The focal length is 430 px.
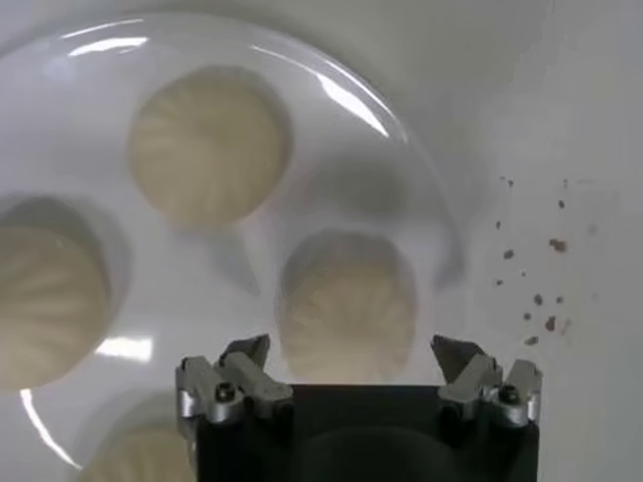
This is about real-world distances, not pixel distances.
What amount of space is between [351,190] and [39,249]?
0.557 feet

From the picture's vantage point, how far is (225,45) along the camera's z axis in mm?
229

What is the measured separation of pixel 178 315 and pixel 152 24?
6.05 inches

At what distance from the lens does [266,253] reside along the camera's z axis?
0.817ft

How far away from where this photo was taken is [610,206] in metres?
0.29

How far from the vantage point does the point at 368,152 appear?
0.825 feet

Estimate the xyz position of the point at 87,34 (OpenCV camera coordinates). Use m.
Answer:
(-0.116, -0.102, 0.214)

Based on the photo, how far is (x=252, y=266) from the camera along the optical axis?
248 millimetres

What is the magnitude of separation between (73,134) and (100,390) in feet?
0.45

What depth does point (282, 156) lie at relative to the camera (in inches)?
9.72

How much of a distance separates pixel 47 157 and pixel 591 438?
1.254ft

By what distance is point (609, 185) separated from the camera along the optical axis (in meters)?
0.29

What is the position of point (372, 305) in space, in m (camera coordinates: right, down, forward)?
(0.031, 0.039, 0.257)

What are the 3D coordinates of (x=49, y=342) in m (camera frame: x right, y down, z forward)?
(-0.141, 0.053, 0.224)

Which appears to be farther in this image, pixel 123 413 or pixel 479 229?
pixel 479 229

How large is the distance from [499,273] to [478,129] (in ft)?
0.31

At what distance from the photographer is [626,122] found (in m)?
0.29

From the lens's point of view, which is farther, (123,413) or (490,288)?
(490,288)

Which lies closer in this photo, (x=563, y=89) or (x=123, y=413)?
(x=123, y=413)

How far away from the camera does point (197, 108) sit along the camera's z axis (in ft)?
0.77

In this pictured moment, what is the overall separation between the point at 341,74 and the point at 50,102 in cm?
15.2
